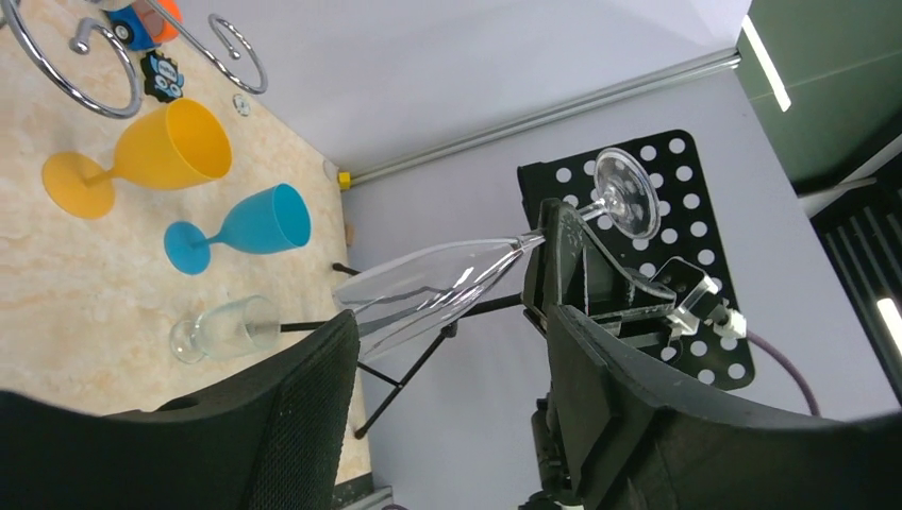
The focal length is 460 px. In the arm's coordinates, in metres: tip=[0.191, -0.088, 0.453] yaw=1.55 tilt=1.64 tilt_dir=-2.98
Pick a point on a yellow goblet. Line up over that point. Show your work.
Yellow goblet: at (164, 146)
Where the gripper would land: left of the picture
Error right in the picture ≈ -0.029 m, after correcting for the viewing angle (in raw pixels, the point is right of the landing spot)
Error up in the picture ≈ 0.290 m
Picture right, in the arm's axes = (cos(yaw), sin(yaw)) = (cos(1.55), sin(1.55)) = (0.021, 1.000)
Picture up, in the arm's axes = (-sin(yaw), cos(yaw)) = (-1.000, 0.021)
Move = error right · picture right + error up · picture up = -0.029 · (0.021, 1.000) + 0.290 · (-1.000, 0.021) = (-0.291, -0.023) m
New position = tip + move = (0.191, -0.088) + (-0.291, -0.023) = (-0.100, -0.111) m
Length of the move = √((-0.291)² + (-0.023)²) = 0.292 m
Lined up to begin with (within 0.02 m)? 0.292 ≥ 0.02, so no
